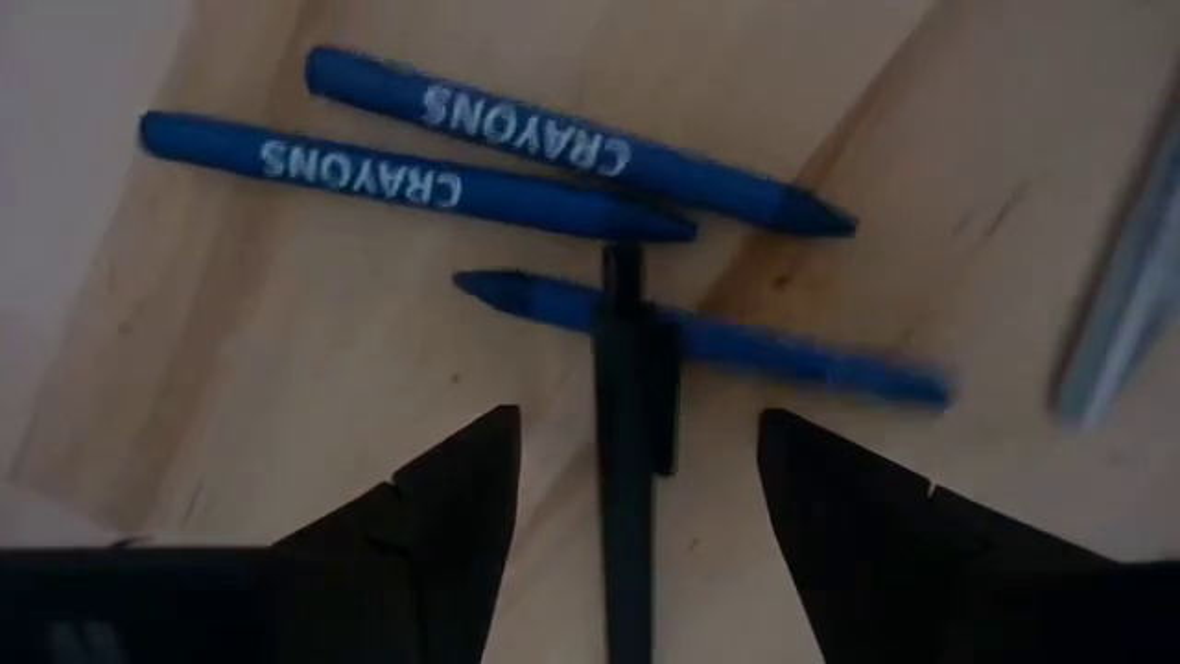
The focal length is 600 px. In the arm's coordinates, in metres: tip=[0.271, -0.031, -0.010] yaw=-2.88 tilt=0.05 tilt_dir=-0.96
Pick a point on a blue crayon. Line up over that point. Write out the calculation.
Blue crayon: pixel (740, 345)
Going straight down, the gripper lands at: (649, 441)
Error right in the image ≈ 0.016 m
Error up in the image ≈ 0.020 m
Image right, in the arm's axes = (cos(yaw), sin(yaw)) = (cos(-2.88), sin(-2.88)) = (-0.966, -0.259)
Image up, in the arm's axes = (-sin(yaw), cos(yaw)) = (0.259, -0.966)
Move = error right × image right + error up × image up = 0.016 × (-0.966, -0.259) + 0.020 × (0.259, -0.966) = (-0.010, -0.023) m
New position = tip + move = (0.271, -0.031) + (-0.010, -0.023) = (0.261, -0.054) m
Distance to move = √((-0.010)² + (-0.023)²) = 0.025 m
Already lined up (within 0.02 m)? 0.025 ≥ 0.02, so no
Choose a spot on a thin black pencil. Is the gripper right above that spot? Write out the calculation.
Thin black pencil: pixel (627, 460)
Going straight down, the gripper lands at: (649, 441)
Error right in the image ≈ -0.004 m
Error up in the image ≈ -0.002 m
Image right, in the arm's axes = (cos(yaw), sin(yaw)) = (cos(-2.88), sin(-2.88)) = (-0.966, -0.259)
Image up, in the arm's axes = (-sin(yaw), cos(yaw)) = (0.259, -0.966)
Move = error right × image right + error up × image up = -0.004 × (-0.966, -0.259) + (-0.002) × (0.259, -0.966) = (0.003, 0.003) m
New position = tip + move = (0.271, -0.031) + (0.003, 0.003) = (0.274, -0.028) m
Distance to move = √(0.003² + 0.003²) = 0.004 m
Lined up (within 0.02 m)? 0.004 < 0.02, so yes
